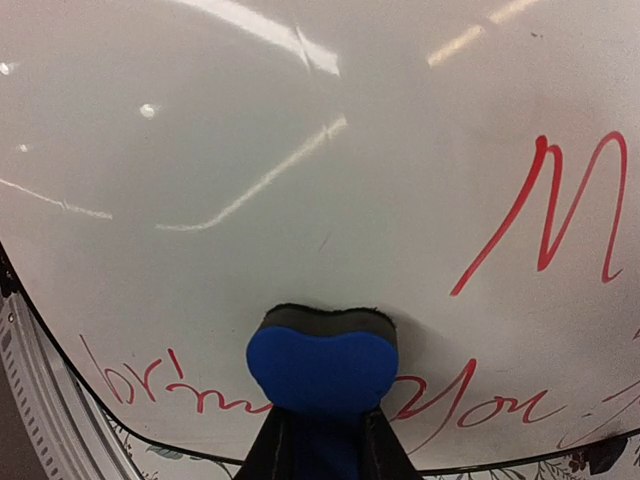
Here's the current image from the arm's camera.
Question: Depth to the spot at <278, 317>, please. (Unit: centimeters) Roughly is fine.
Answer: 9 cm.

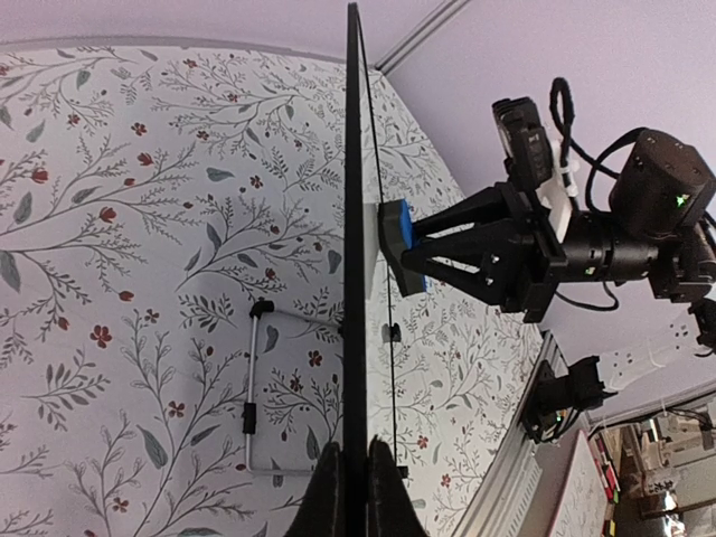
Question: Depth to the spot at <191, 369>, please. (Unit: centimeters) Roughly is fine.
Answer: 28 cm.

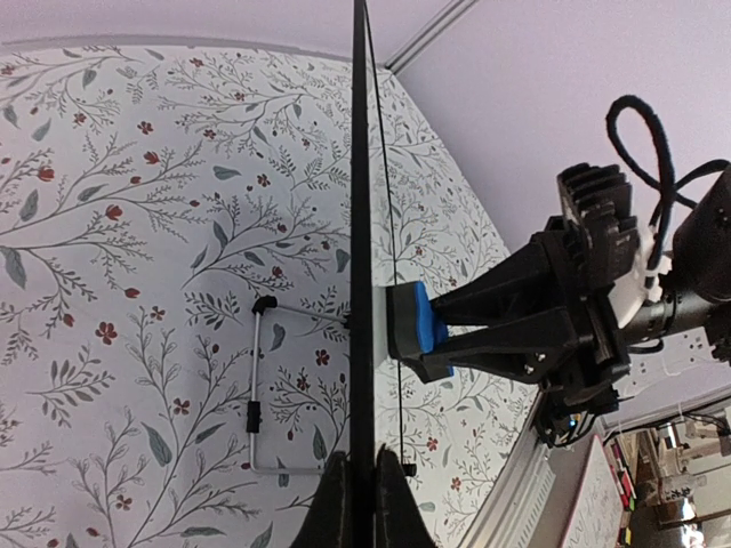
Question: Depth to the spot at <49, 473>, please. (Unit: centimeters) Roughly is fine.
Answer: 17 cm.

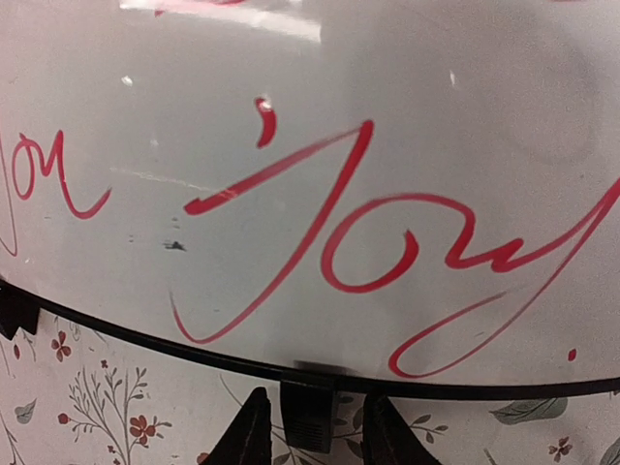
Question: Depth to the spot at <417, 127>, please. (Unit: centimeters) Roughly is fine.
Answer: 5 cm.

